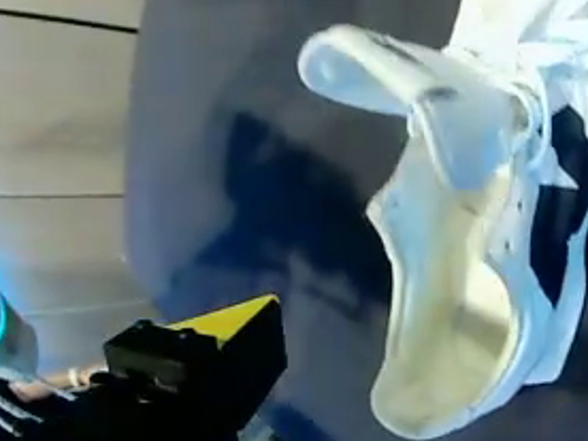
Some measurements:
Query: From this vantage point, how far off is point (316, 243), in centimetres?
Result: 41.2 cm
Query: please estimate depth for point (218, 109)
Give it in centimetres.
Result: 53.6 cm
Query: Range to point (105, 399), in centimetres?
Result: 7.8 cm
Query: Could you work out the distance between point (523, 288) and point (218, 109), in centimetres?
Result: 43.9 cm
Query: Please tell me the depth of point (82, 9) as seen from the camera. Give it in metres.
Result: 1.329 m
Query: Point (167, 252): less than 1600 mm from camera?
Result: yes
